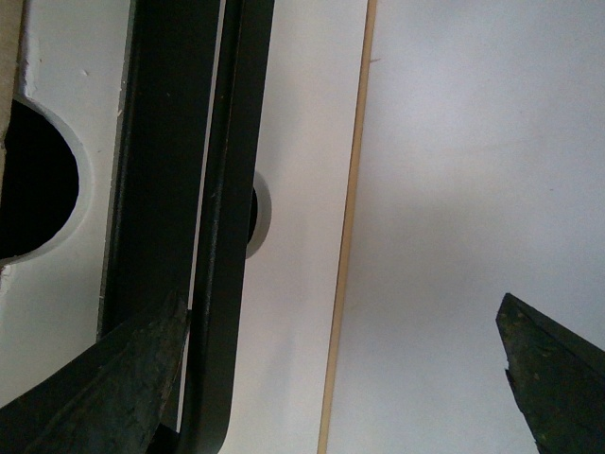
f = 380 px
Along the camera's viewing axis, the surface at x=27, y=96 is 8.4 centimetres out.
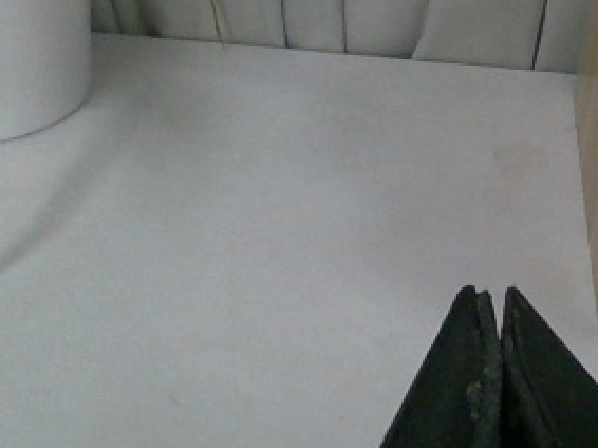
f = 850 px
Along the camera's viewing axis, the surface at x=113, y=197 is 57.0 centimetres out.
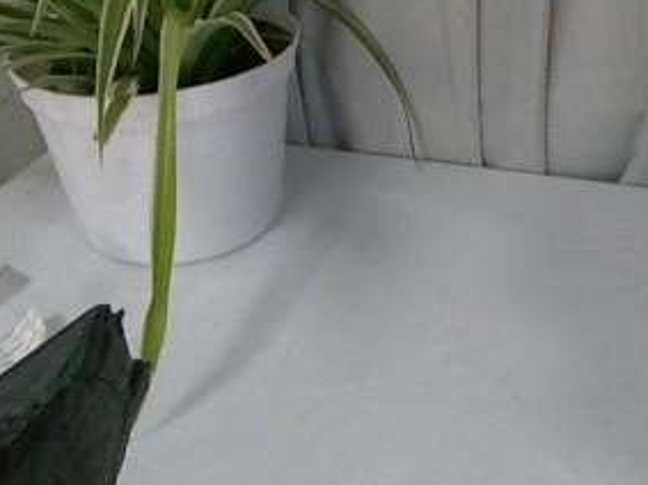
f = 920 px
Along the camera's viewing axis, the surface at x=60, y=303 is 62.4 centimetres out.
